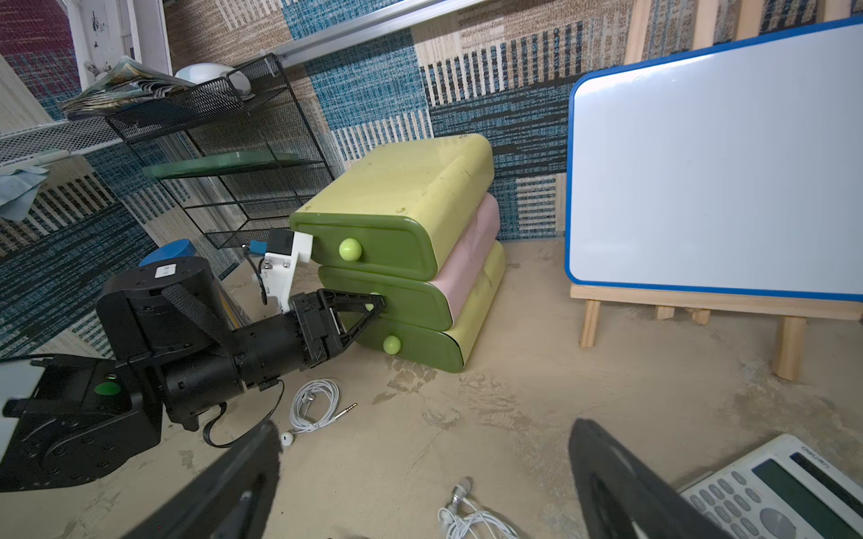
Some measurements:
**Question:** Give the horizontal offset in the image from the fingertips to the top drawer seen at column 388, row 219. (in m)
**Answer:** 0.039 meters left

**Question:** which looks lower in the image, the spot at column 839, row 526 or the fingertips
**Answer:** The spot at column 839, row 526

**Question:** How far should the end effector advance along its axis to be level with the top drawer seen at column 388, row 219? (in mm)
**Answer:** Around 215 millimeters

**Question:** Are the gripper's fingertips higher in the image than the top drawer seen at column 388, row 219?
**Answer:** No

